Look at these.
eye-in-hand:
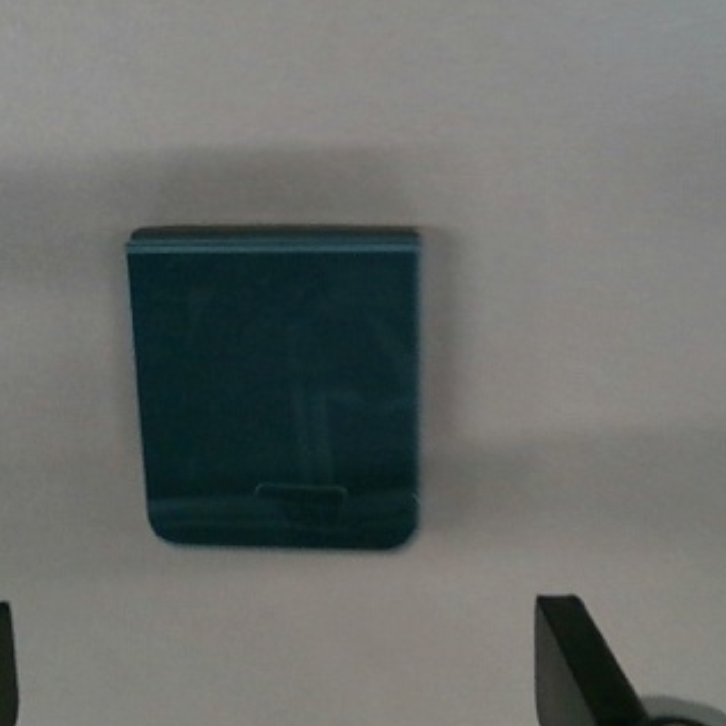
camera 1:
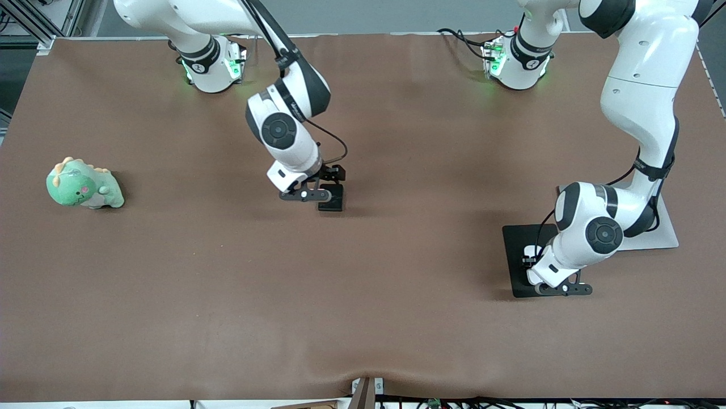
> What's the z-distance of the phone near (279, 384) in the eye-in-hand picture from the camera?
The picture puts the phone near (279, 384) in the eye-in-hand picture at a depth of 21 cm.
